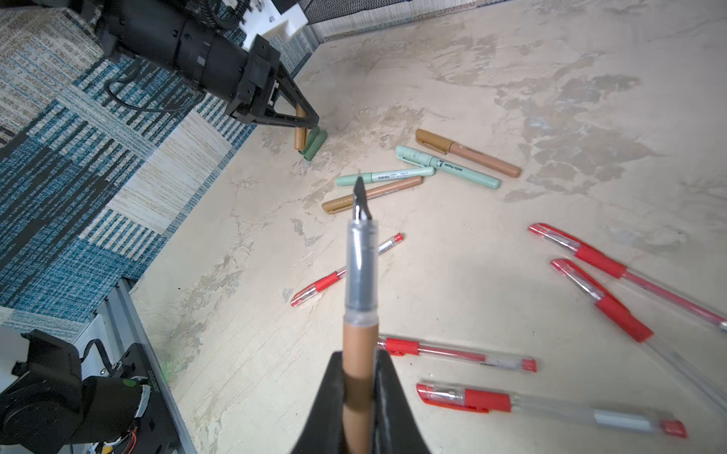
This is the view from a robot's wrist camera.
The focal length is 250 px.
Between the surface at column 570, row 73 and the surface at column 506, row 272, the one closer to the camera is the surface at column 506, row 272.
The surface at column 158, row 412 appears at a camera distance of 0.31m.
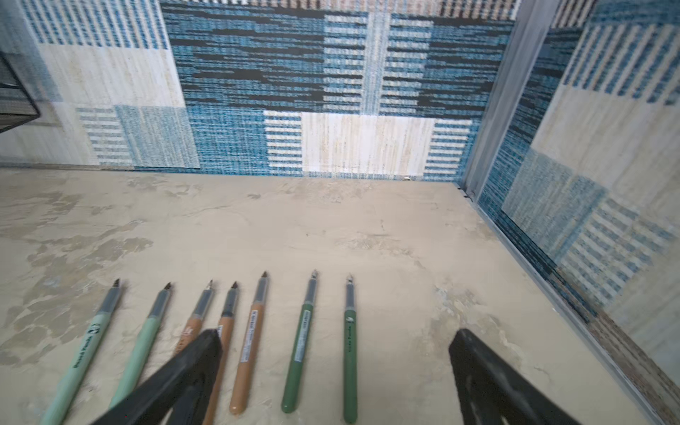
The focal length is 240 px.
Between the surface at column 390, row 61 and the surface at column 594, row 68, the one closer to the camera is the surface at column 594, row 68.
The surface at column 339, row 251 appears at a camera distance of 0.31m.
